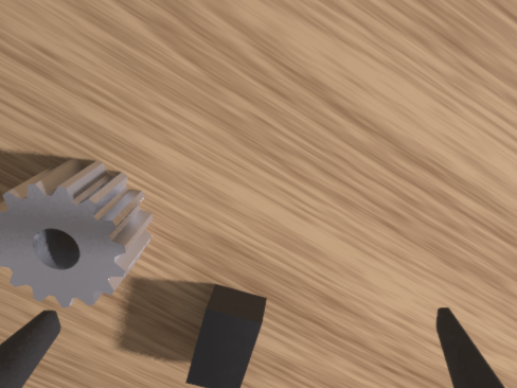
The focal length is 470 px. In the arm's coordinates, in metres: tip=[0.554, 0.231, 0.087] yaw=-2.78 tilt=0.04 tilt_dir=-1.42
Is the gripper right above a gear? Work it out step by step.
Gear: pixel (77, 215)
Where the gripper would land: (267, 229)
Offset right in the image ≈ -0.048 m
Offset up in the image ≈ 0.015 m
Image right, in the arm's axes = (cos(yaw), sin(yaw)) = (cos(-2.78), sin(-2.78)) = (-0.935, -0.354)
Image up, in the arm's axes = (-sin(yaw), cos(yaw)) = (0.354, -0.935)
Move = offset right * image right + offset up * image up = -0.048 * (-0.935, -0.354) + 0.015 * (0.354, -0.935) = (0.050, 0.003) m
New position = tip + move = (0.554, 0.231) + (0.050, 0.003) = (0.604, 0.234) m
Length of the move = sqrt(0.050^2 + 0.003^2) = 0.050 m
Lined up (within 0.02 m)? 0.050 >= 0.02, so no
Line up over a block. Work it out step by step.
Block: pixel (226, 339)
Where the gripper would land: (267, 229)
Offset right in the image ≈ -0.015 m
Offset up in the image ≈ -0.033 m
Image right, in the arm's axes = (cos(yaw), sin(yaw)) = (cos(-2.78), sin(-2.78)) = (-0.935, -0.354)
Image up, in the arm's axes = (-sin(yaw), cos(yaw)) = (0.354, -0.935)
Move = offset right * image right + offset up * image up = -0.015 * (-0.935, -0.354) + (-0.033) * (0.354, -0.935) = (0.002, 0.036) m
New position = tip + move = (0.554, 0.231) + (0.002, 0.036) = (0.556, 0.267) m
Length of the move = sqrt(0.002^2 + 0.036^2) = 0.036 m
Lined up before moving (within 0.02 m)? 0.036 >= 0.02, so no
